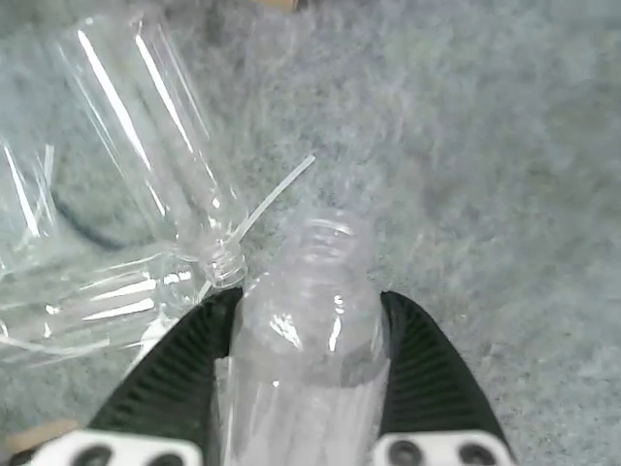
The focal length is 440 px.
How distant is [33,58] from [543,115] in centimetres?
22.1

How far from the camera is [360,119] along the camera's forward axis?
19.6cm

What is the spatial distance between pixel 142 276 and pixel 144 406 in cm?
14.7

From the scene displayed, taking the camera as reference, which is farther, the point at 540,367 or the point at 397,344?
the point at 540,367

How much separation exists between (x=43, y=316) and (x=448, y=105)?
0.740 feet

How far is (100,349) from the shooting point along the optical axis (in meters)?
0.24

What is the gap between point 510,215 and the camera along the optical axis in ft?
0.70

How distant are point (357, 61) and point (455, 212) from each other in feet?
0.28

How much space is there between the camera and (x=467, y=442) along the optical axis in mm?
74

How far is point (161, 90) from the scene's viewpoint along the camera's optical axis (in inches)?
7.45

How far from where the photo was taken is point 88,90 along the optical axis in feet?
0.62

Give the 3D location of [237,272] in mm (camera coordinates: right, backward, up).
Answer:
(-35, -223, -21)

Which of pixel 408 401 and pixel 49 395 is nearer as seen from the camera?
pixel 408 401

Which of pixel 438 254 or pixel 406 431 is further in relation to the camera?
pixel 438 254

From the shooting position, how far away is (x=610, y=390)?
0.840ft

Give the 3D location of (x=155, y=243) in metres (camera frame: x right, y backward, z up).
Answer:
(-0.074, -0.215, -0.006)

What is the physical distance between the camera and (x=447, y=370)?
3.80 inches

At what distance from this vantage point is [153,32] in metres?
0.18

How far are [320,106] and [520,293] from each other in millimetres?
141

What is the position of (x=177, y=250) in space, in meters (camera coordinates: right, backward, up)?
(-0.064, -0.217, -0.010)

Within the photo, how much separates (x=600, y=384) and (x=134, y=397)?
0.27 meters
